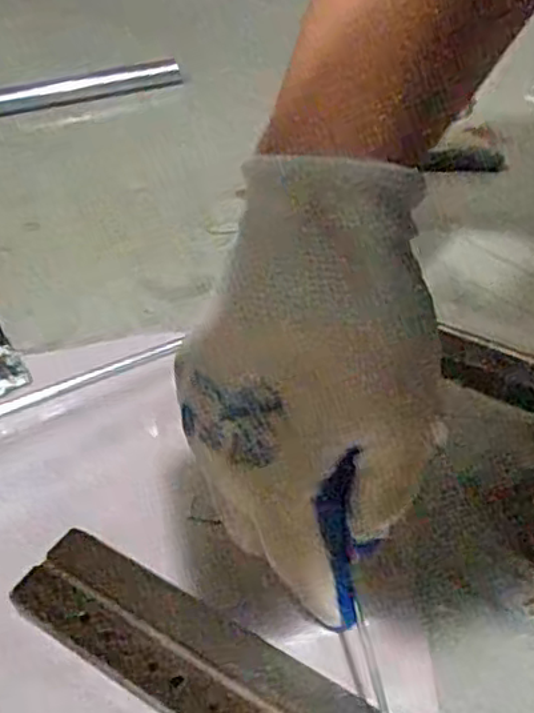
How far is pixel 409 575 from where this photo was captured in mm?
389

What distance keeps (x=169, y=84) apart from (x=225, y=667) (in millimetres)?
674

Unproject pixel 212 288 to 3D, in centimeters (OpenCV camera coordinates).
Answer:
(-4.2, -5.2, 58.7)

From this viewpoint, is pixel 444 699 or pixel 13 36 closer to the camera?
pixel 444 699

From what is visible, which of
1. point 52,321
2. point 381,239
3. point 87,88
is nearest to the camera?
point 381,239

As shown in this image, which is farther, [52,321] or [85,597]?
[52,321]

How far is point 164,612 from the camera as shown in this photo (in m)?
0.373

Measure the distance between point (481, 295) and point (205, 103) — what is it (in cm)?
46.4

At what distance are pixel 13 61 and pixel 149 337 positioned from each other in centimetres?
86.1

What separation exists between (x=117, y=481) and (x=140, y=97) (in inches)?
21.13

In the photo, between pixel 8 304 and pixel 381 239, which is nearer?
pixel 381 239

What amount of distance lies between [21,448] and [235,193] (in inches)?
12.96

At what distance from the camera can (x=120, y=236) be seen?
2.140 feet

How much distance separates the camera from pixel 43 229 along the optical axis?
649 mm

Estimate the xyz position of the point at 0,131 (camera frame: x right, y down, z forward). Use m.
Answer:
(-0.285, -0.239, 0.830)

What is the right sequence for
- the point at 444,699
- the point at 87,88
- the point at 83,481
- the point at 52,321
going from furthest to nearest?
1. the point at 87,88
2. the point at 52,321
3. the point at 83,481
4. the point at 444,699

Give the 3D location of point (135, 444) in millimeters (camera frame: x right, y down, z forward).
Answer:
(-82, 55, 464)

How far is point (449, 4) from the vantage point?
24.7 centimetres

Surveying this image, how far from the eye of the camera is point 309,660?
0.360 meters

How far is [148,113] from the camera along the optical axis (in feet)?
2.810

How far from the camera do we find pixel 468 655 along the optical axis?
0.362 m

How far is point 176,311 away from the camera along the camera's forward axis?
567mm

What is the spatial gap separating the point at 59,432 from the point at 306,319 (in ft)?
0.910
